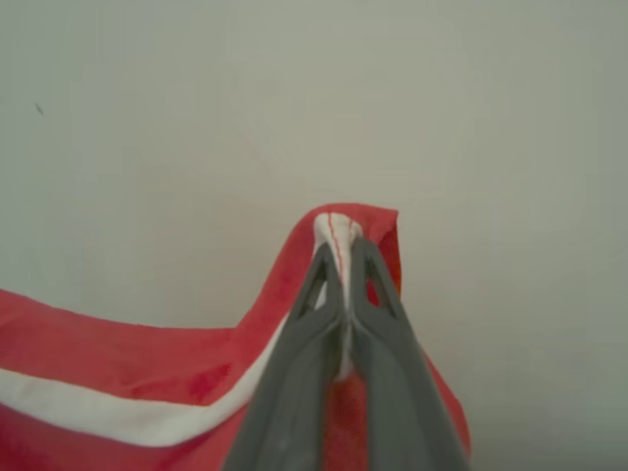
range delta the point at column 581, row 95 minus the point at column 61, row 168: -22.8 centimeters
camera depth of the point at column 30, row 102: 39.1 centimeters
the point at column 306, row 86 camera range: 27.7 centimeters
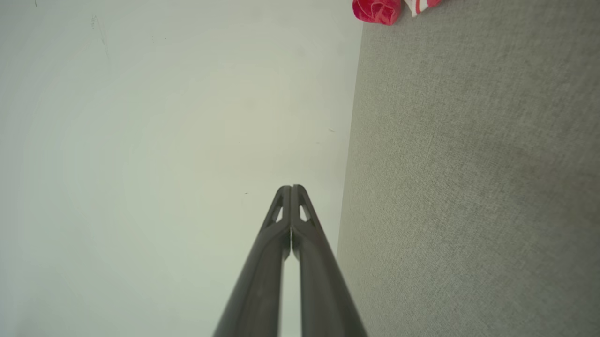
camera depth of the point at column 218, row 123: 57.1 centimeters
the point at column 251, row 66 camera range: 51.2 centimeters
